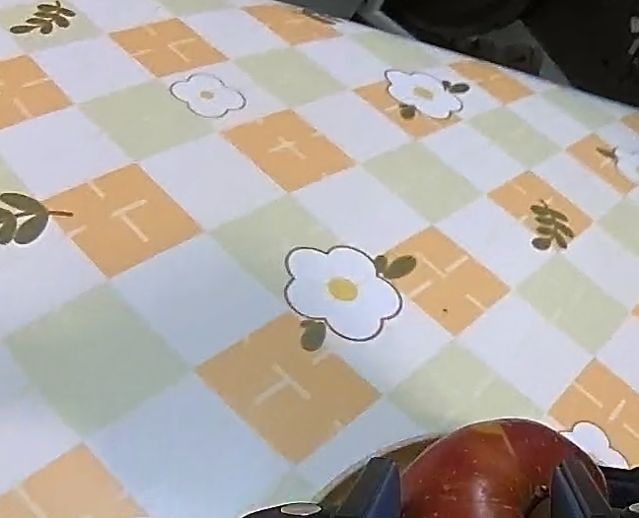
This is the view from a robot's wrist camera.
Can you tell how far the spot at pixel (233, 305) is from the camera? (in centimetres) Number only. 31.4
Give an estimate of the distance between the spot at pixel (265, 462) and the spot at pixel (381, 276). (in centimetres) Number only. 12.2
In terms of distance from the camera, does the spot at pixel (362, 420) exceed the spot at pixel (381, 276)? No
